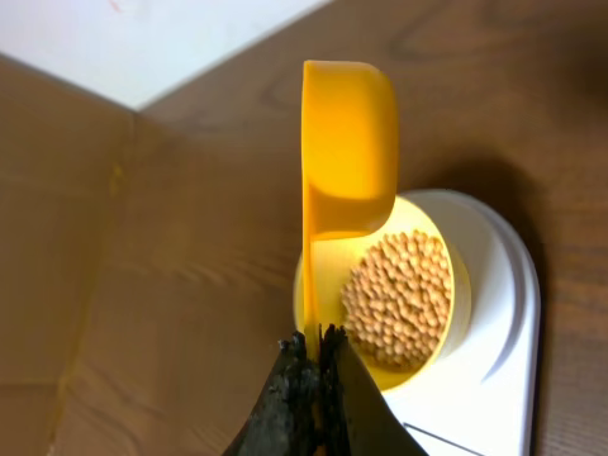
Where along the depth axis is point [19, 176], counting from the camera?
A. 31.0in B. 17.7in C. 10.1in D. 54.3in
Answer:
A
Where along the depth axis is point [440, 104], counting from the camera?
A. 13.3in B. 24.2in C. 79.6in D. 43.9in
Answer:
A
Where along the depth axis is point [177, 332], counting from the camera?
A. 40.8in B. 22.0in
Answer:
B
Where along the depth axis is point [585, 430], counting from the camera?
A. 8.7in B. 18.1in C. 4.2in D. 37.4in
Answer:
A
Where along the depth axis is point [260, 328], counting from the camera?
A. 121.2in B. 17.3in C. 63.3in D. 33.1in
Answer:
B
